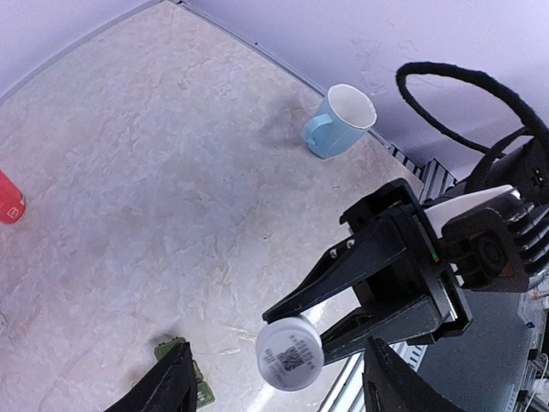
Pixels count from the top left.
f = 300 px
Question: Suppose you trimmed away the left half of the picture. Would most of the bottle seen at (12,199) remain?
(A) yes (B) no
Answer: B

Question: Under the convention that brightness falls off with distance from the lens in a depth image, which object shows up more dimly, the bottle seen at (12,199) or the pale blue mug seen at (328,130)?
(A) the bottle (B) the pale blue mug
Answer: B

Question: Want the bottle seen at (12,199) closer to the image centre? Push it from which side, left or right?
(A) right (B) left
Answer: B

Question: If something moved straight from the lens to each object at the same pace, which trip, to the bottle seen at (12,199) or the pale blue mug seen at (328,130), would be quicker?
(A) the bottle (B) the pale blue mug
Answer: A

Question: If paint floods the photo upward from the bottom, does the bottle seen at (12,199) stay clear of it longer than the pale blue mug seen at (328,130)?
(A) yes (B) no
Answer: B

